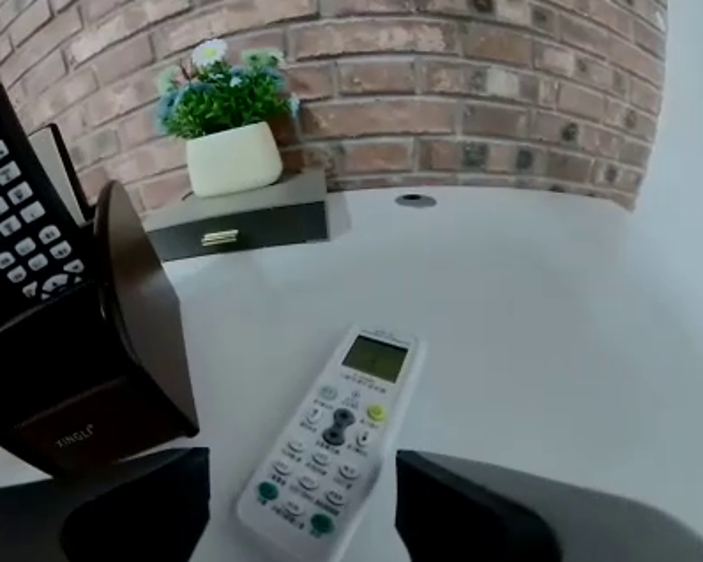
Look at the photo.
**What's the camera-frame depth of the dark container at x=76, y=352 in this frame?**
That's 3.4 in.

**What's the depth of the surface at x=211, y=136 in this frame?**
That's 11.1 in.

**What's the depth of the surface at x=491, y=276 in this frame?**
That's 9.5 in.

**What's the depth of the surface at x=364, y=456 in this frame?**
That's 3.9 in.

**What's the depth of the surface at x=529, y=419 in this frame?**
That's 5.1 in.

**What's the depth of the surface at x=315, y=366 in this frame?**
That's 6.3 in.

